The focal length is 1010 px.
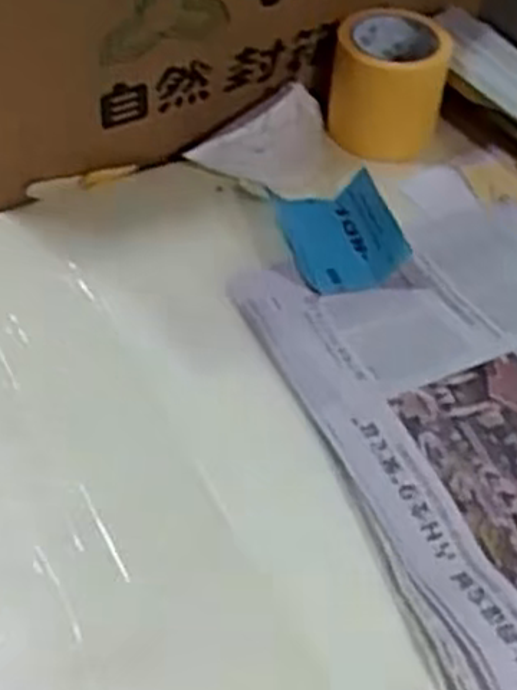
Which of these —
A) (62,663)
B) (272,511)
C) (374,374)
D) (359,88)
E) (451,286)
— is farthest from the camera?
(359,88)

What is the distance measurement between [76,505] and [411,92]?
48.1 centimetres

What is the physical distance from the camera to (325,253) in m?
0.815

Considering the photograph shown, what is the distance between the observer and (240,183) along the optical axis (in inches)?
34.97

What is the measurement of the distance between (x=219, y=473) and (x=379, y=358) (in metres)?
0.155

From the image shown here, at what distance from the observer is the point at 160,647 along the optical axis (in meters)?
0.604

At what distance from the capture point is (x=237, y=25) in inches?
34.28

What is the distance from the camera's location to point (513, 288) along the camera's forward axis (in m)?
0.823

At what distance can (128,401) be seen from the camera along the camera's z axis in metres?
0.727

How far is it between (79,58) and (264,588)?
0.445 meters

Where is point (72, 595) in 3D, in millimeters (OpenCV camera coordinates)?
(-113, 151, 623)

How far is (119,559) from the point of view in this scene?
25.25 inches

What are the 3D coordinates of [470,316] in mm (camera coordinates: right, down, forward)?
(166, -22, 792)

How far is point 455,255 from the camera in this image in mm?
851

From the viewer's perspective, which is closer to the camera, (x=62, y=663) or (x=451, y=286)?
(x=62, y=663)

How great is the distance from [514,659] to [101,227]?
478 millimetres

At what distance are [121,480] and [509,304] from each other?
1.117ft

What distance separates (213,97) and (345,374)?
0.315 metres

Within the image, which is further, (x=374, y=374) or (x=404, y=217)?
(x=404, y=217)

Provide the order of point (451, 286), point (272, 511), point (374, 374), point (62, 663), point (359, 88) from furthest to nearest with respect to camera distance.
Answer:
point (359, 88) → point (451, 286) → point (374, 374) → point (272, 511) → point (62, 663)

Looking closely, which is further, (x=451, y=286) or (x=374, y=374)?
(x=451, y=286)

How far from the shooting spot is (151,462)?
69.0cm

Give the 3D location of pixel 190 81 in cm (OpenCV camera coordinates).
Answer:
(-6.1, -23.5, 88.1)
